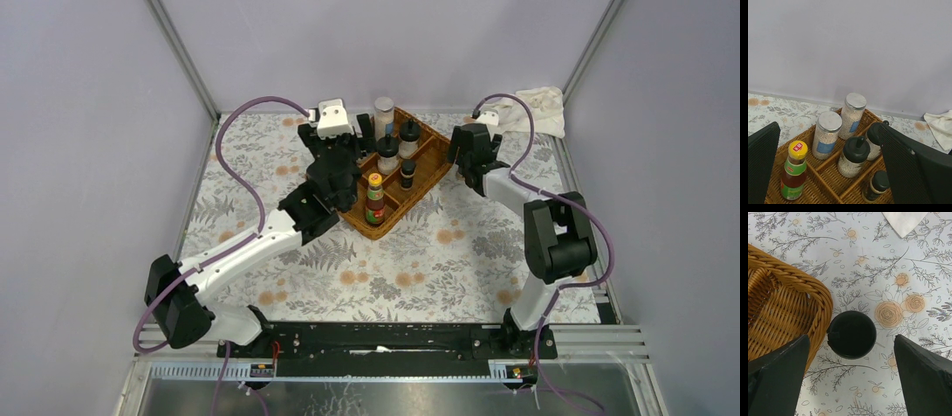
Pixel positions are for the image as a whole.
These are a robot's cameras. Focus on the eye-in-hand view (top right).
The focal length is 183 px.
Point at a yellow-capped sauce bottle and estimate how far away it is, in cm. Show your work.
Location: (795, 176)
Opposite edges: (784, 168), (806, 173)
Apparent size = sqrt((806 - 784)^2 + (173 - 168)^2) = 23 px
True size ≈ 4.4 cm
Depth = focal length * true size / apparent size = 183 * 4.4 / 23 = 35.0 cm
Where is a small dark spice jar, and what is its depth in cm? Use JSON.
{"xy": [877, 186], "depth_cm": 39.1}
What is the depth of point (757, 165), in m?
0.11
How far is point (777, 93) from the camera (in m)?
0.69
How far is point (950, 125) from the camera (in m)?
0.67
